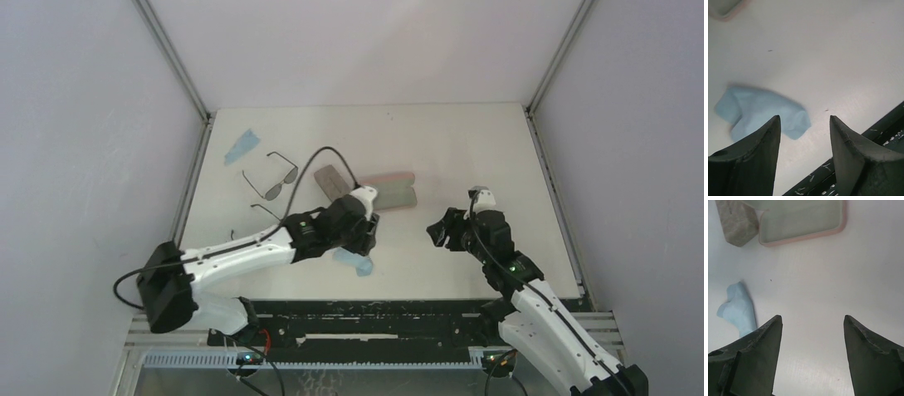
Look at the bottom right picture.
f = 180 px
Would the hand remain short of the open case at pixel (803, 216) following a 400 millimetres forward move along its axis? No.
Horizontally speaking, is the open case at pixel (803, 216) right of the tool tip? No.
